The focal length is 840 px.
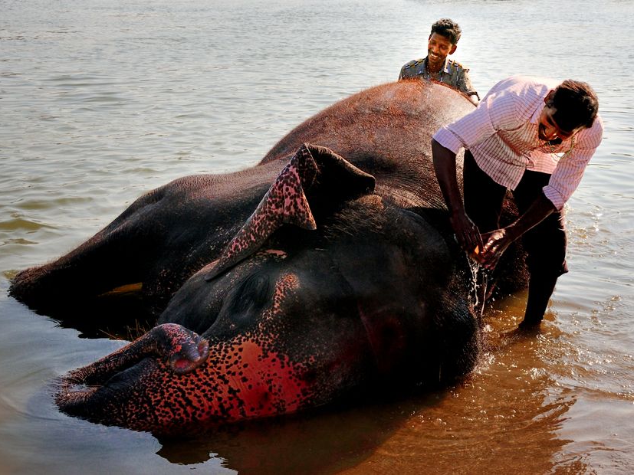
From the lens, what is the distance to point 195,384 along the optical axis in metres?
3.53

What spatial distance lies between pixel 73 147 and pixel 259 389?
664cm

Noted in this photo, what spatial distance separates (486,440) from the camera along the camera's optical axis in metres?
3.94

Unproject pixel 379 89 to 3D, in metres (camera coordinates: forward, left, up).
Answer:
(5.65, -0.42, 0.99)

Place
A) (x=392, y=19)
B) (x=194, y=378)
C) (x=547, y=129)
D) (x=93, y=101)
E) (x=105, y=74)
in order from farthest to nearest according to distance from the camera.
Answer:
(x=392, y=19), (x=105, y=74), (x=93, y=101), (x=547, y=129), (x=194, y=378)

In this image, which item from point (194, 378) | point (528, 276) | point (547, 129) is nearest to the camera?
point (194, 378)

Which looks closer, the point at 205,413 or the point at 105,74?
the point at 205,413

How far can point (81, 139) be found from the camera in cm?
993

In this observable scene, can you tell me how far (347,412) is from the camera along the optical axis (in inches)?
157

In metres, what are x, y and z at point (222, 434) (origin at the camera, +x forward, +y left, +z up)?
(3.66, 0.41, -0.86)

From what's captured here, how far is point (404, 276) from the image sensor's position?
3.95m

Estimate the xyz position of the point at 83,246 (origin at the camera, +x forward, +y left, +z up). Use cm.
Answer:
(535, 148, -6)

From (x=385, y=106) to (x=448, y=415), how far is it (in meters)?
2.03

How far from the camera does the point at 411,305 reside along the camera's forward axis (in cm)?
392

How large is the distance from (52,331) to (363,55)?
1510 centimetres

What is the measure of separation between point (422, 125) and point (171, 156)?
16.1ft

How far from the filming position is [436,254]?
4100mm

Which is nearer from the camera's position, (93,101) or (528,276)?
(528,276)

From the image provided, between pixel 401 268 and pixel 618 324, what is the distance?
212 centimetres

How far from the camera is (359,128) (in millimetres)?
5070

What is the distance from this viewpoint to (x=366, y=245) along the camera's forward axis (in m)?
3.96

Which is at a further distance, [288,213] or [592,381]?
[592,381]

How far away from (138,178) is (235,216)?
13.3 ft
